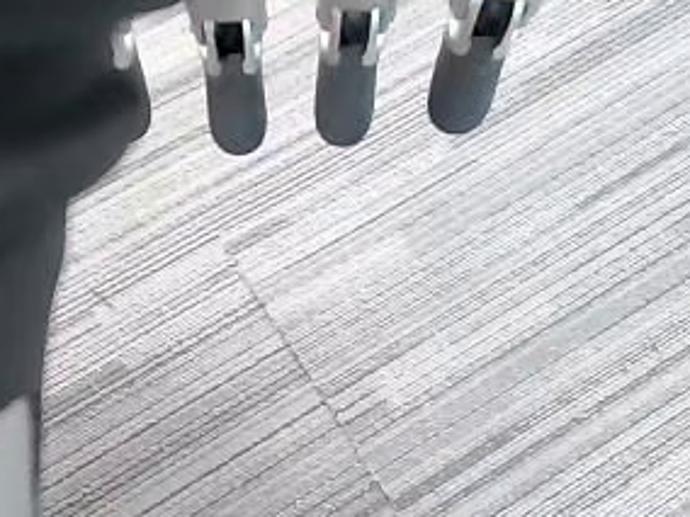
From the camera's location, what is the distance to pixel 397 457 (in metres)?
0.544

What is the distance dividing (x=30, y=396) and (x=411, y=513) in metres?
0.488

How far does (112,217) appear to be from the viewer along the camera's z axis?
0.624m

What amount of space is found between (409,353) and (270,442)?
0.123m

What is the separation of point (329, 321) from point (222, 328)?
0.082 meters

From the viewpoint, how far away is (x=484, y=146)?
671mm

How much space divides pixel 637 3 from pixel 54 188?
75.7 cm

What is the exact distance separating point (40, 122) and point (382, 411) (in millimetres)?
517

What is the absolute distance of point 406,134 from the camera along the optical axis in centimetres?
67.4

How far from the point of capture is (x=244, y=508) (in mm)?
518

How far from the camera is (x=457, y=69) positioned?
0.595ft

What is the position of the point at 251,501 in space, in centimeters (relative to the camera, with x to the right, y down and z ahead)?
(-6.4, 17.0, 52.1)

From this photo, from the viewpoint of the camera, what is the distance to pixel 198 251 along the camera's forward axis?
2.018 ft

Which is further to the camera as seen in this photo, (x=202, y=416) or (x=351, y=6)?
(x=202, y=416)

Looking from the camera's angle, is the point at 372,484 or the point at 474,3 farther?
the point at 372,484

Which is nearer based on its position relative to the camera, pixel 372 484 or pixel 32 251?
pixel 32 251

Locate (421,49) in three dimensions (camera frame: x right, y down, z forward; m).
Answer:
(0.062, -0.178, 0.715)

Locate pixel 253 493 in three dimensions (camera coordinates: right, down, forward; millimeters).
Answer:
(-63, 166, 524)

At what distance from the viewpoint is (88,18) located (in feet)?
0.195

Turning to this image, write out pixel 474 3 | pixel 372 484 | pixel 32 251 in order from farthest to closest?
pixel 372 484, pixel 474 3, pixel 32 251

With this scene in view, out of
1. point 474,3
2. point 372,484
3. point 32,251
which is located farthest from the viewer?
point 372,484

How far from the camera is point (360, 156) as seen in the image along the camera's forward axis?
66.3 cm

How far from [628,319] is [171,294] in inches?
13.30
